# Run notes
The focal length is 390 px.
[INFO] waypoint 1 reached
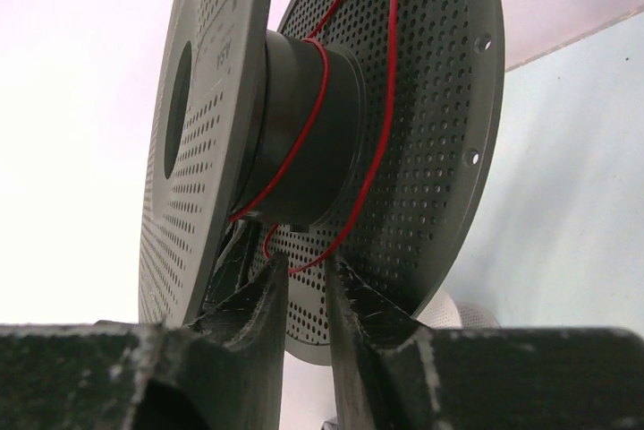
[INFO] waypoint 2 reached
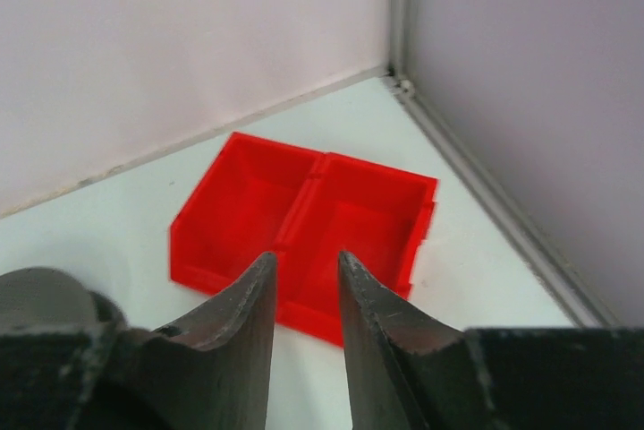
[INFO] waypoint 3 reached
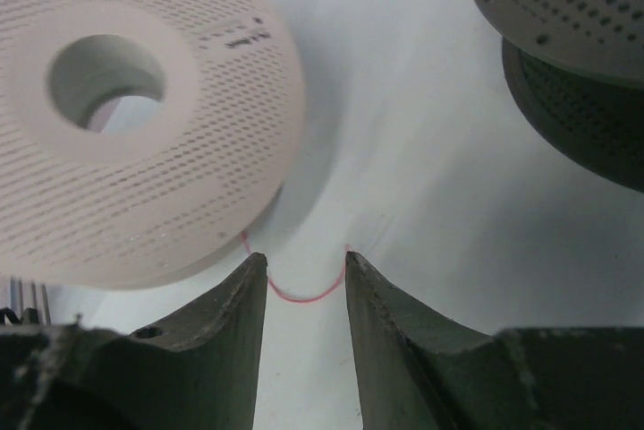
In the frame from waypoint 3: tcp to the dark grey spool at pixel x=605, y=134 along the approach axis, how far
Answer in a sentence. The dark grey spool at pixel x=605, y=134 is 1.5 in ahead.
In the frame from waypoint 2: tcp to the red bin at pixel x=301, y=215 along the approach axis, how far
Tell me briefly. Close to 6.2 in.
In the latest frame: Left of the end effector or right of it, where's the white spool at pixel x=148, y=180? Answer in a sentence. I'd say left.
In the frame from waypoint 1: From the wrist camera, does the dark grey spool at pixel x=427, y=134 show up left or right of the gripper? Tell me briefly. Right, no doubt.
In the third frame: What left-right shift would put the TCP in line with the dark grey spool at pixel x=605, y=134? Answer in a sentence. It comes to 4.6 in right.
